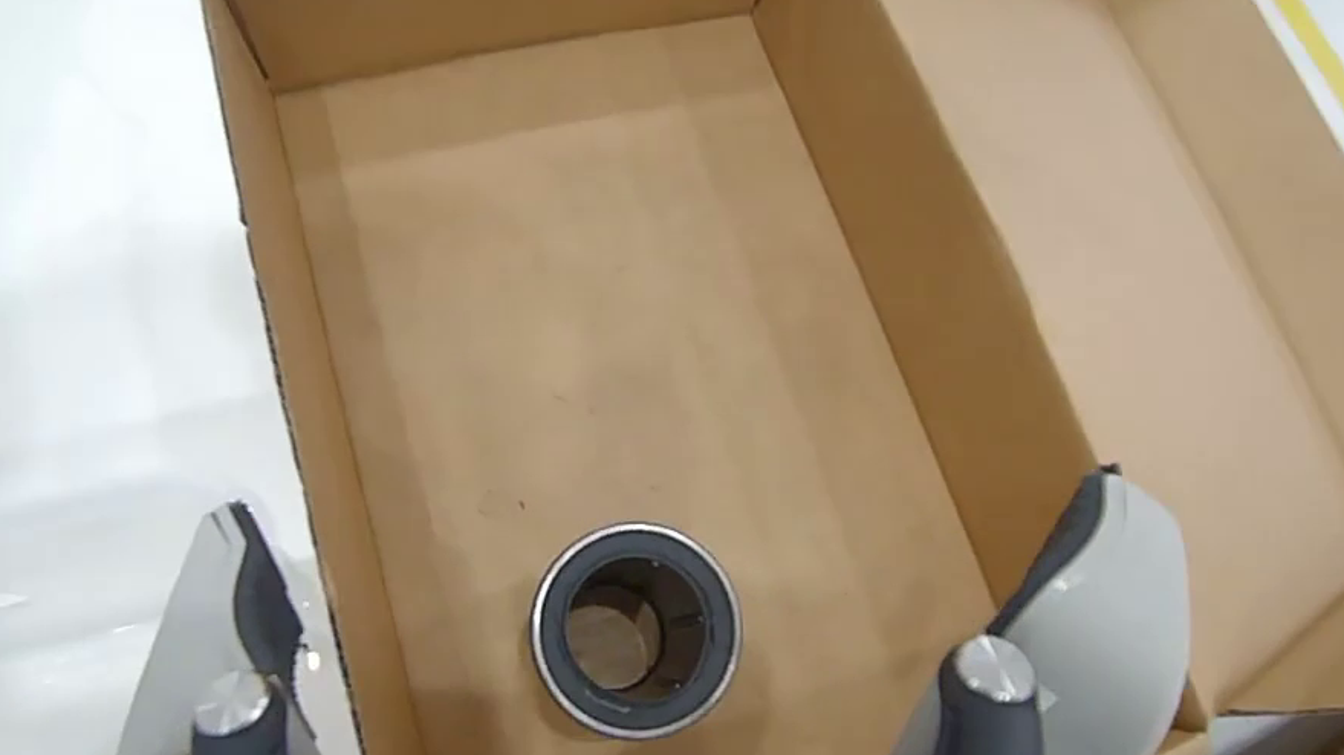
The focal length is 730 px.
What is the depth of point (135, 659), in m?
0.224
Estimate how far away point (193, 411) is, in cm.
24.6
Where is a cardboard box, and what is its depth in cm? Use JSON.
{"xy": [774, 210], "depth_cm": 28.8}
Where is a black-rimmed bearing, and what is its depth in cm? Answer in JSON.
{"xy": [639, 630], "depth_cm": 23.7}
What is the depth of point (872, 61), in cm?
24.9
